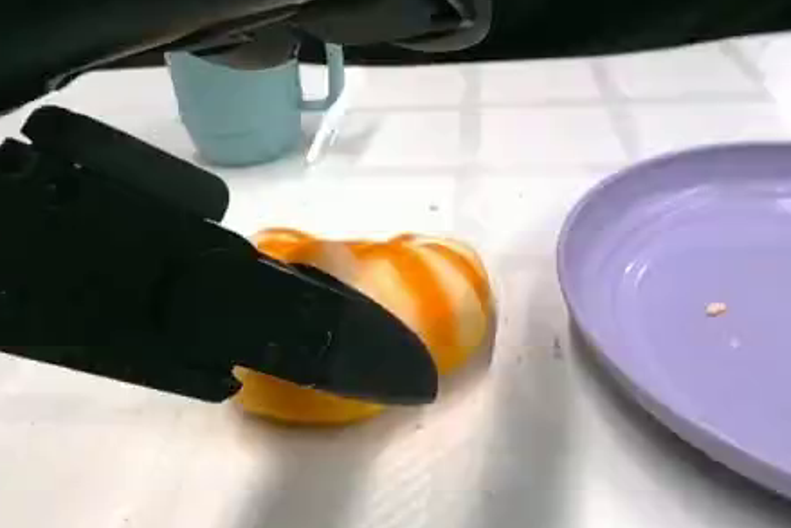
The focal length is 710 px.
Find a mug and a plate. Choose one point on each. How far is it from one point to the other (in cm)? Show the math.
Mug: at (245, 101), depth ≈ 39.9 cm
Plate: at (777, 318), depth ≈ 25.3 cm
Difference in the image plane ≈ 23.2 cm
Depth difference = 39.9 − 25.3 = 14.6 cm
Distance = √(difference in the image plane² + depth difference²) = √(23.2² + 14.6²) = 27.4 cm
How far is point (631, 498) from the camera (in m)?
0.199
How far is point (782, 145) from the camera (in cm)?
31.0
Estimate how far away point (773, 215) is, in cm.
30.0
